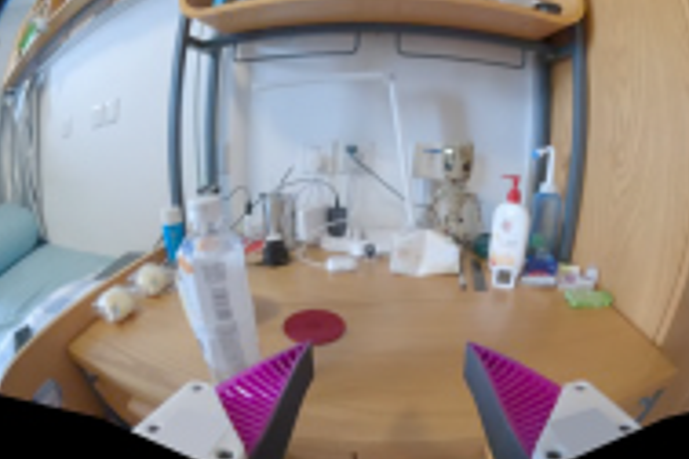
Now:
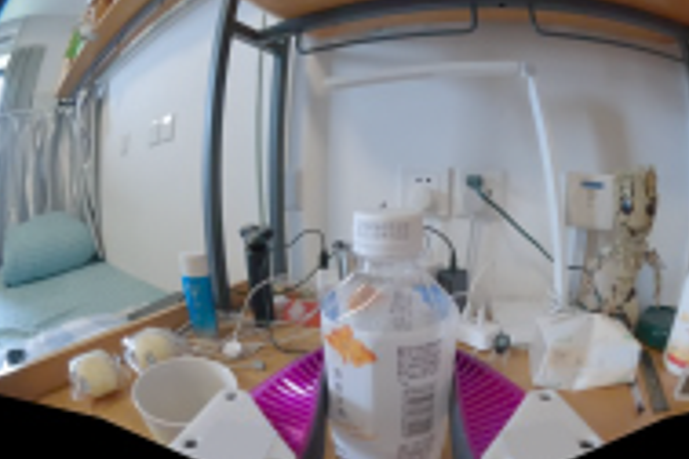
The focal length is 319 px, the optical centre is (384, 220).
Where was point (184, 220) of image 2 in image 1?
[128, 190]
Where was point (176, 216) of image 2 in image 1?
[121, 187]
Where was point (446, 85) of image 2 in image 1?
[335, 83]
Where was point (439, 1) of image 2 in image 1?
[334, 30]
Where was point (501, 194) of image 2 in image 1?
[370, 158]
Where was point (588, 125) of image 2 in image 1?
[435, 110]
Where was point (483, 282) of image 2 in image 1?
[357, 215]
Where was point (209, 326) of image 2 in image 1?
hidden
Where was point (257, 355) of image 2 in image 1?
hidden
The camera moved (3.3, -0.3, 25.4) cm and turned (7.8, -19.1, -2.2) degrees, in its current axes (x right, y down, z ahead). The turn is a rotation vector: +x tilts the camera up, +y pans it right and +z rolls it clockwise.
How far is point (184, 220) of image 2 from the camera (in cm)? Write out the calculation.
In image 1: (128, 190)
Lens distortion: too large to triangulate
Estimated depth ≈ 78.2 cm
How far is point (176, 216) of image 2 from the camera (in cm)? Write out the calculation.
In image 1: (121, 187)
Lens distortion: too large to triangulate
Estimated depth ≈ 79.5 cm
